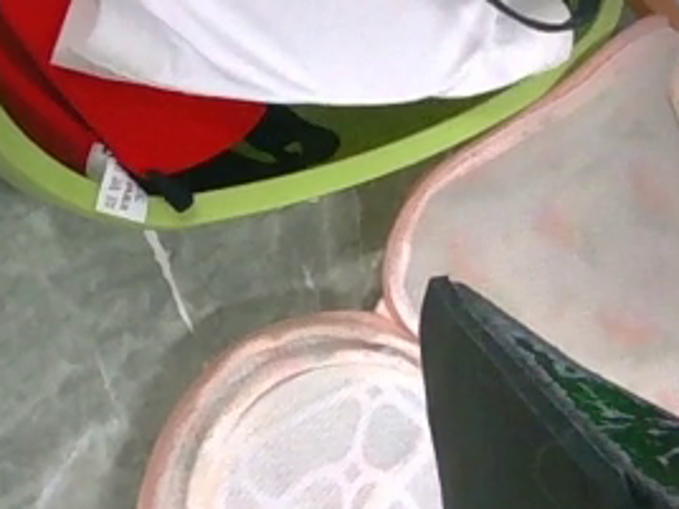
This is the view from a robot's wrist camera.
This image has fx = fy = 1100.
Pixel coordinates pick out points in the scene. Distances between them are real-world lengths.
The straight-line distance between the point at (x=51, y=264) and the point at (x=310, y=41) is 12 centimeters.
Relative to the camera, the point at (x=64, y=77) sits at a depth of 29 centimeters.
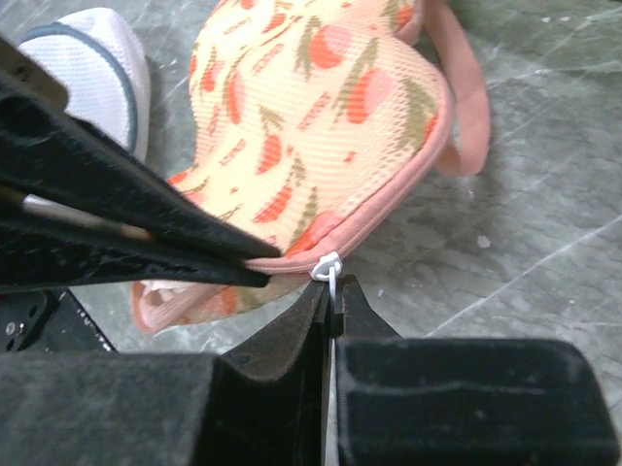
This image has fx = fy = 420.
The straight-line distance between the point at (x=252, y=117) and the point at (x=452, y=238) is 13 centimeters.
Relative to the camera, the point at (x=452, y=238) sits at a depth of 24 centimeters.
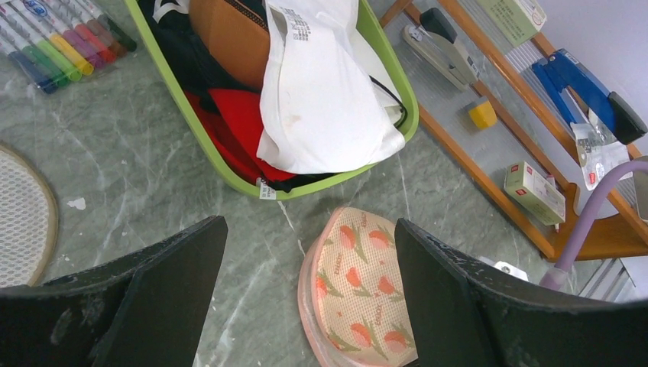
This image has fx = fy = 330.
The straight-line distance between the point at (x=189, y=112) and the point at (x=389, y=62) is 27 centimeters.
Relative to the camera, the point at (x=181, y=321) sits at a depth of 11 centimeters.
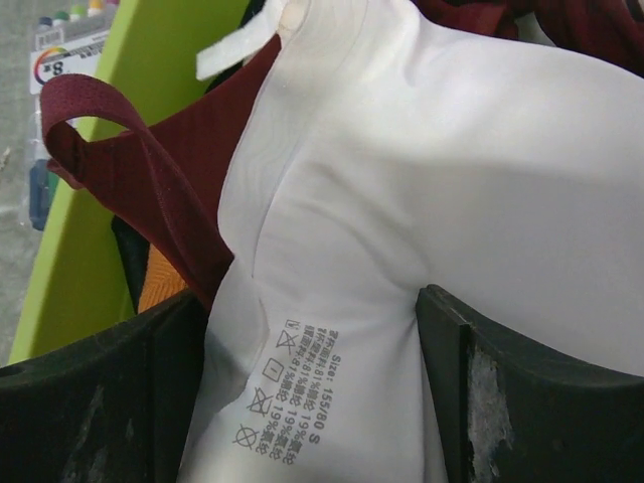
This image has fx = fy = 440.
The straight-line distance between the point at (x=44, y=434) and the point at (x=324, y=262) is 8 centimeters.
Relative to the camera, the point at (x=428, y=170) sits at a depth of 13 centimeters.
